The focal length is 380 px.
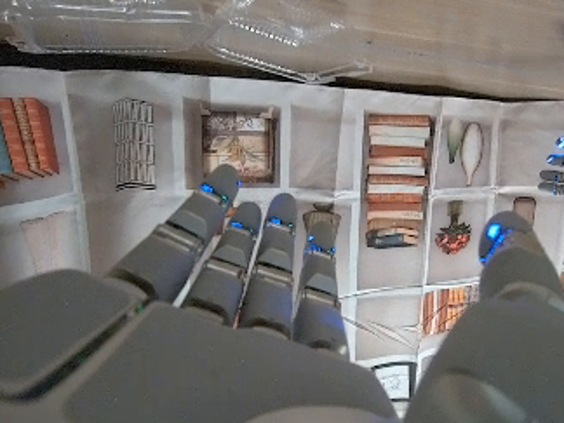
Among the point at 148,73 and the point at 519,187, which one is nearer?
the point at 148,73

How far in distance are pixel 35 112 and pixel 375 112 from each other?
55.9 cm

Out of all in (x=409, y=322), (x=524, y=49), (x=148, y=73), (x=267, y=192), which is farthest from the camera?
(x=409, y=322)

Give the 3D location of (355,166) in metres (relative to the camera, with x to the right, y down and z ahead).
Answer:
(0.152, -0.082, 0.759)

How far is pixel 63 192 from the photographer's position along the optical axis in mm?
694

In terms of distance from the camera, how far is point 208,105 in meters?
0.69

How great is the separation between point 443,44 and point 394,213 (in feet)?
1.25

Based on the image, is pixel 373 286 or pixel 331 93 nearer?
pixel 331 93

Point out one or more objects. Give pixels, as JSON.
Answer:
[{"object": "crinkled clear tray", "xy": [164, 9]}]

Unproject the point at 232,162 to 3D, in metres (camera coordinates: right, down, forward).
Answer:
(-0.083, -0.080, 0.726)

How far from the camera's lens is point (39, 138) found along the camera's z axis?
648 millimetres

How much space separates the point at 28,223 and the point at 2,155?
0.10 m

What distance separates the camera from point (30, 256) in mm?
650

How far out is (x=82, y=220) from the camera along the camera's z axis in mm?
716

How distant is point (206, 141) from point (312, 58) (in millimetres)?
273

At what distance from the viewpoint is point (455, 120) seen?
2.578 feet

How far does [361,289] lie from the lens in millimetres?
808

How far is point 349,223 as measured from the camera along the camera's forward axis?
778mm
